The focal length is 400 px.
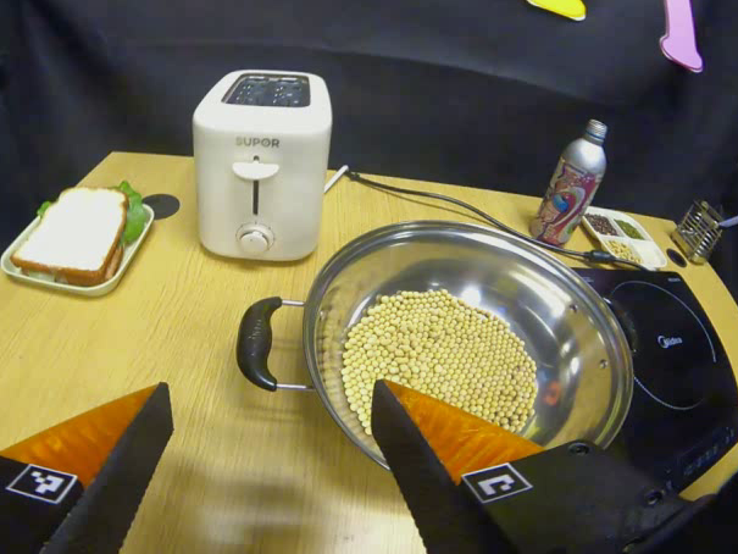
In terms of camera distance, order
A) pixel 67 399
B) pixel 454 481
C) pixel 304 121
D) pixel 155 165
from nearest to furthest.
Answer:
pixel 454 481 < pixel 67 399 < pixel 304 121 < pixel 155 165

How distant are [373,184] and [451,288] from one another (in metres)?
0.222

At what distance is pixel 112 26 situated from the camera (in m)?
0.379

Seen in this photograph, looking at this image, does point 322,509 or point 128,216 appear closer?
point 322,509

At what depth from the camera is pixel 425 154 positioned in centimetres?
63.8

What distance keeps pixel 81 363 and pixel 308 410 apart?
170mm

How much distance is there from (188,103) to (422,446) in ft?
2.003

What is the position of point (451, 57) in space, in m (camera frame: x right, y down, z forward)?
(0.154, -0.386, 0.529)

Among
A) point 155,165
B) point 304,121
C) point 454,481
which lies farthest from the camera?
point 155,165

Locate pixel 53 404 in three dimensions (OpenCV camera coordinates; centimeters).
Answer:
(-20.7, 11.2, 19.2)

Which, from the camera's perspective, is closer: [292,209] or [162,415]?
[162,415]

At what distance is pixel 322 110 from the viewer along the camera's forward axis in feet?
0.966

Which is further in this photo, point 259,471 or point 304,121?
point 304,121

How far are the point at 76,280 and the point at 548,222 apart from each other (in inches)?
20.38

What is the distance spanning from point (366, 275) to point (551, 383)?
0.625 feet

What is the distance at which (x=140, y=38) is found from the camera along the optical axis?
0.411 meters

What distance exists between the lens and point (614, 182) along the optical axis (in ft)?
2.290

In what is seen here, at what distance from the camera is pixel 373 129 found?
1.966ft

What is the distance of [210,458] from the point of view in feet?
0.679

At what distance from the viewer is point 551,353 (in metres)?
0.310

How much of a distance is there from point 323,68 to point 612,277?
51.8 cm

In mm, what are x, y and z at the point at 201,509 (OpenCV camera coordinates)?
(-86, 163, 179)

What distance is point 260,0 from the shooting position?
0.421 meters
